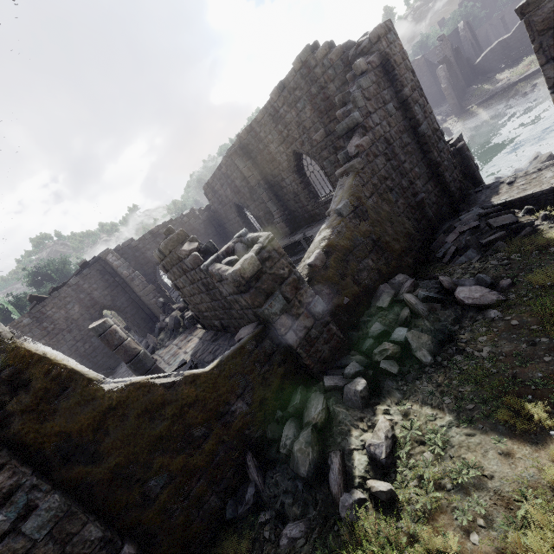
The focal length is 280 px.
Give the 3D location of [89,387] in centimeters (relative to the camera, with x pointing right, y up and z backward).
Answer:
(-307, -181, -454)

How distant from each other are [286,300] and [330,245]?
93.2 inches

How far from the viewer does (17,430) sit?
4.05 m

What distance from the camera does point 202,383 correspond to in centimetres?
546

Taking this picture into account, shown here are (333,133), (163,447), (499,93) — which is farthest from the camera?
(499,93)

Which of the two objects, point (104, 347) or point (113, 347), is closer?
point (113, 347)

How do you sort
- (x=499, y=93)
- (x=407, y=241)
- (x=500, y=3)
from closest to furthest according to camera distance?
(x=407, y=241) < (x=499, y=93) < (x=500, y=3)

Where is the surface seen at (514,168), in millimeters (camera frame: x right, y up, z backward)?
(14610, 6679, -17031)

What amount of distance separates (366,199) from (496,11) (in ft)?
263

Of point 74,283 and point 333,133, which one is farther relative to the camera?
point 74,283

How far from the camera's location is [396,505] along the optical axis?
12.9 ft

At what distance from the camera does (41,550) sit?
3.84 m

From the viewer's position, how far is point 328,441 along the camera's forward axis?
17.2ft

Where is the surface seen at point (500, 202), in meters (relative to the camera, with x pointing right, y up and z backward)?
(7.78, 2.57, -9.62)

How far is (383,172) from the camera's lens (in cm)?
951

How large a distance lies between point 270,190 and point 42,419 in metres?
16.4

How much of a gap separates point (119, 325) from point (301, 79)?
560 inches

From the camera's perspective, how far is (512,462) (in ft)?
12.2

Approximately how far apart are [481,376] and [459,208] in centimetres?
889

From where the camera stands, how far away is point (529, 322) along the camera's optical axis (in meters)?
5.46

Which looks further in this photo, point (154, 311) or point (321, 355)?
point (154, 311)

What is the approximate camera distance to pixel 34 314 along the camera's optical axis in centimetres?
1930

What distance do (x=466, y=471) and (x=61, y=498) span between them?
5.77 m
